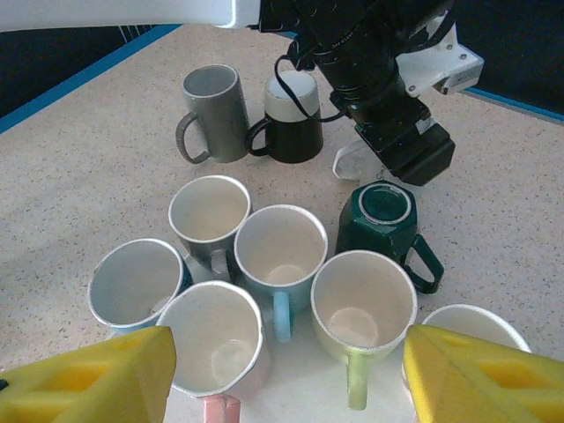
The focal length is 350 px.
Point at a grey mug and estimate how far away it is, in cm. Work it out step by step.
Pixel: (214, 112)
Endpoints: (210, 65), (213, 158)
Size in the image = √((213 - 210)² + (158 - 65)²) = 93 px
Real size ≈ 12.5 cm
Distance from the camera = focal length · real size / size in the image = 350 · 12.5 / 93 = 47.0 cm
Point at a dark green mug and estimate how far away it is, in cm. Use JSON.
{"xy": [379, 220], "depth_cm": 30.2}
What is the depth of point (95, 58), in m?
0.729
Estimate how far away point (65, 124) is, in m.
0.596
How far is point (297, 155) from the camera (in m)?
0.491
